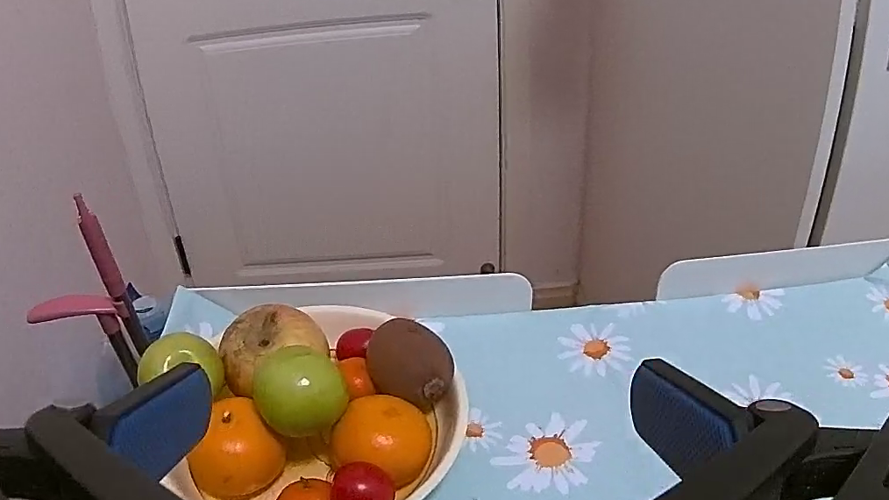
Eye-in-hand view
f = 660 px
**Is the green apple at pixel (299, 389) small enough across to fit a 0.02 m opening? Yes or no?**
No.

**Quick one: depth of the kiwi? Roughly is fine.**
Approximately 0.39 m.

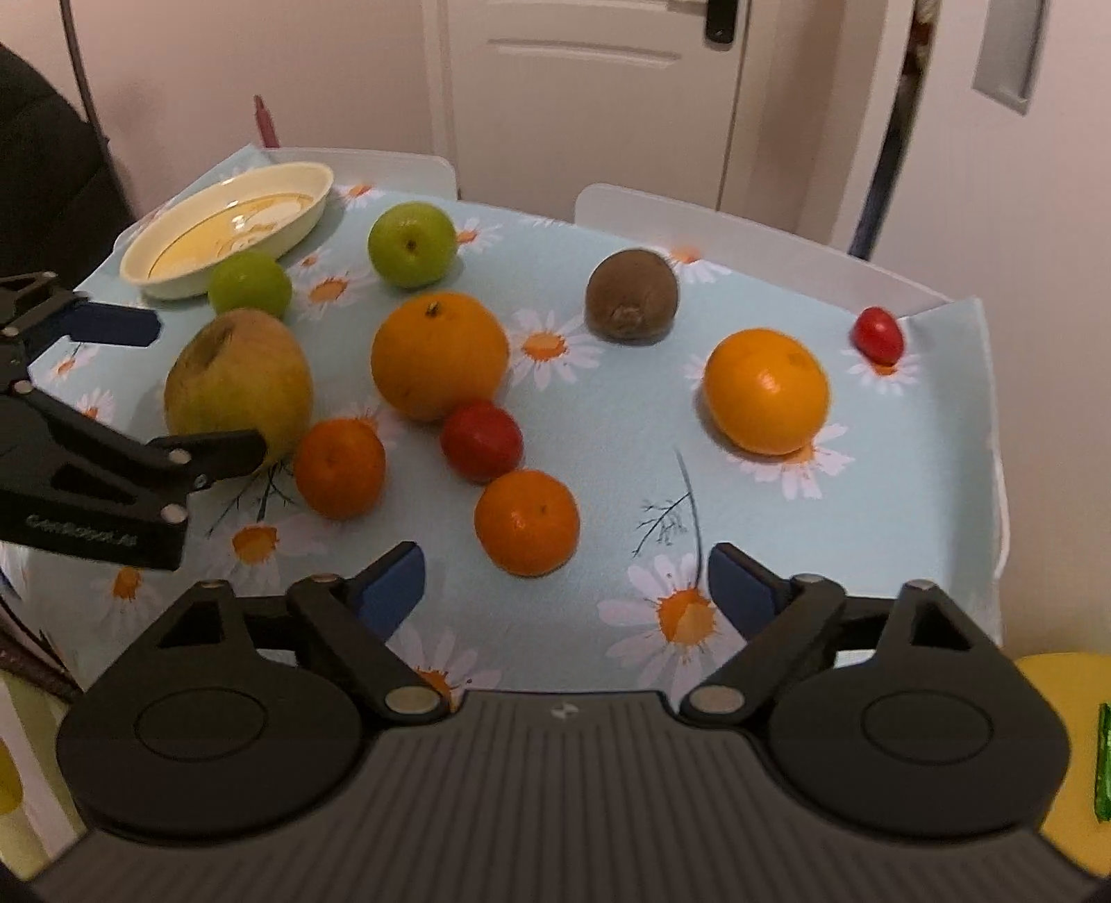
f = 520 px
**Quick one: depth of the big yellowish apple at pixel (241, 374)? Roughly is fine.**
Approximately 0.17 m.

